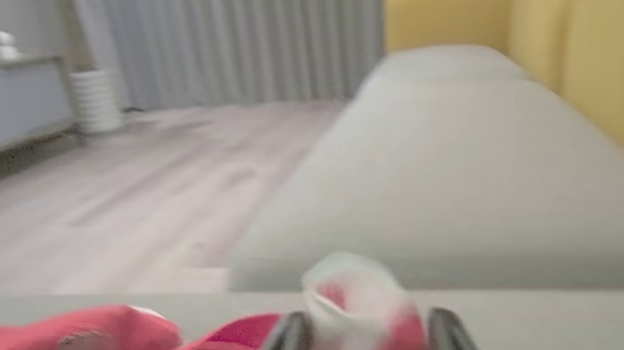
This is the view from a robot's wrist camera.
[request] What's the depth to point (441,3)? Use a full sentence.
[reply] The depth at point (441,3) is 260 centimeters.
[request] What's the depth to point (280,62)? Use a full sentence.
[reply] The depth at point (280,62) is 373 centimeters.
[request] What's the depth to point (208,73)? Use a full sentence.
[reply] The depth at point (208,73) is 387 centimeters.
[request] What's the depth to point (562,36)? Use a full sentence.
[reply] The depth at point (562,36) is 142 centimeters.
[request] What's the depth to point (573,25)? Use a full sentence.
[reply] The depth at point (573,25) is 133 centimeters.
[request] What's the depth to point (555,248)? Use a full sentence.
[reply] The depth at point (555,248) is 49 centimeters.
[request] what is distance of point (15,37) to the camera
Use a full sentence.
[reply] The depth at point (15,37) is 304 centimeters.
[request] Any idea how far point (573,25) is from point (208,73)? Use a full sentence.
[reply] As the crow flies, point (573,25) to point (208,73) is 292 centimeters.
